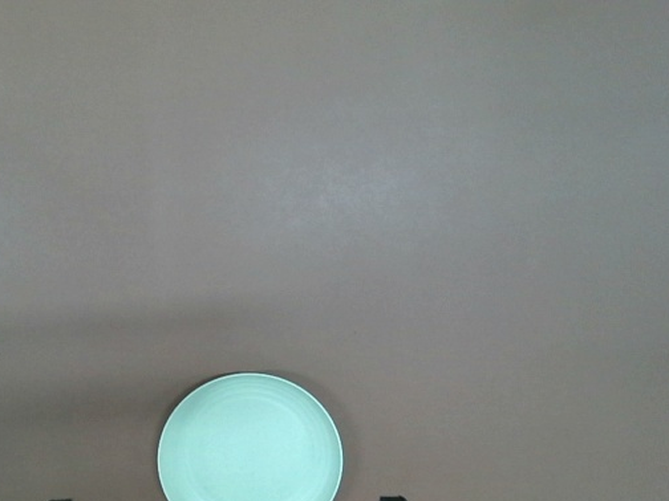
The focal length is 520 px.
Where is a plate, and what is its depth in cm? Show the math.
Pixel: (248, 444)
Endpoints: (158, 459), (341, 459)
Apparent size = 341 - 158 = 183 px
True size ≈ 22.4 cm
Depth = focal length * true size / apparent size = 520 * 22.4 / 183 = 63.7 cm
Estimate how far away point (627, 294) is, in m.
0.606
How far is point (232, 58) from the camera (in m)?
0.568
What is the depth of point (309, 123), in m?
0.579
